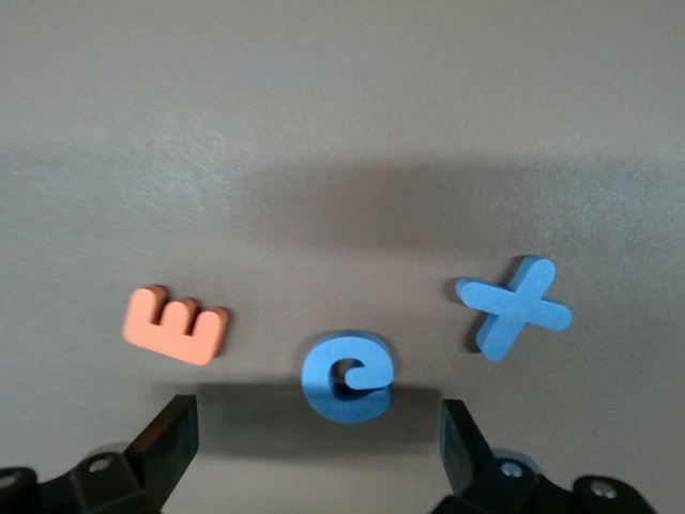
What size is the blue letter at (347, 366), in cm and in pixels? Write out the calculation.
Real size ≈ 3.3 cm
Edge pixels: (347, 331), (347, 422)
Size in pixels = 422 − 331 = 91 px
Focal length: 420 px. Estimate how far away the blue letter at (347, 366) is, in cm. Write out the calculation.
Depth = focal length × real size / size in pixels = 420 × 3.3 / 91 = 15.2 cm
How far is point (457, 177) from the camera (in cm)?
14.0
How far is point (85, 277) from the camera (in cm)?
14.7
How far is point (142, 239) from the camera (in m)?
0.144
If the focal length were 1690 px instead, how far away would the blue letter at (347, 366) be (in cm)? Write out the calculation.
Depth = focal length × real size / size in pixels = 1690 × 3.3 / 91 = 61.3 cm
